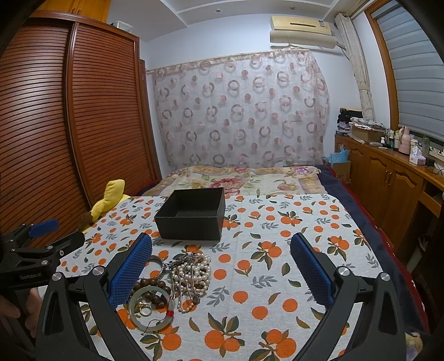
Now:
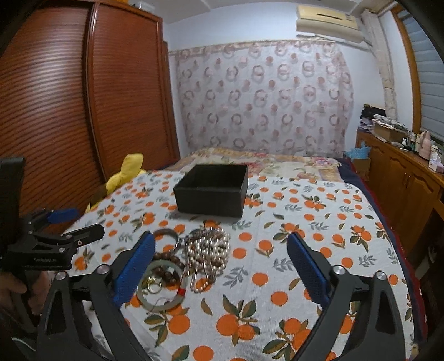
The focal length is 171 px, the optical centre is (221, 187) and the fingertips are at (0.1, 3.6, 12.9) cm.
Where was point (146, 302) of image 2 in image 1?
[140, 324]
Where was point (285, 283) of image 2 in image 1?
[264, 298]
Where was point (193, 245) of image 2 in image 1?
[176, 270]
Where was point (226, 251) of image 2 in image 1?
[207, 274]
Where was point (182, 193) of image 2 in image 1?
[163, 221]
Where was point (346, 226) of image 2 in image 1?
[323, 237]
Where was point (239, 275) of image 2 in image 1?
[221, 295]
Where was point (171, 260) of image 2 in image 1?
[158, 285]
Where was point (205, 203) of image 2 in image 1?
[185, 229]
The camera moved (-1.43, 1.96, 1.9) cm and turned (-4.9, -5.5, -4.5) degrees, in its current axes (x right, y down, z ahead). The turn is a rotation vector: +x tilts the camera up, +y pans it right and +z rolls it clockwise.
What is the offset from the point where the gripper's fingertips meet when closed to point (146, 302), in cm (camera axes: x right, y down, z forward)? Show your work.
Same point in image 1: (140, 324)
Lens distortion: too large to triangulate
Estimated depth ≈ 16.5 cm
Right of the camera ≈ -9.4 cm
Down from the camera ≈ 14.6 cm
From the fingertips = (right, down, depth) - fingertips = (-9.4, 14.6, 16.5) - (0.1, 3.6, 12.9) = (-9.5, 11.0, 3.6) cm
Would the fingertips close on that exact spot? no
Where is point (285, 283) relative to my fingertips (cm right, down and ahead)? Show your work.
Same point in image 1: (264, 298)
Lens distortion: too large to triangulate
Estimated depth ≈ 18.1 cm
Right of the camera ≈ 8.1 cm
Down from the camera ≈ 12.1 cm
From the fingertips = (right, down, depth) - fingertips = (8.1, 12.1, 18.1) - (0.1, 3.6, 12.9) = (8.0, 8.5, 5.2) cm
Would the fingertips close on that exact spot? no
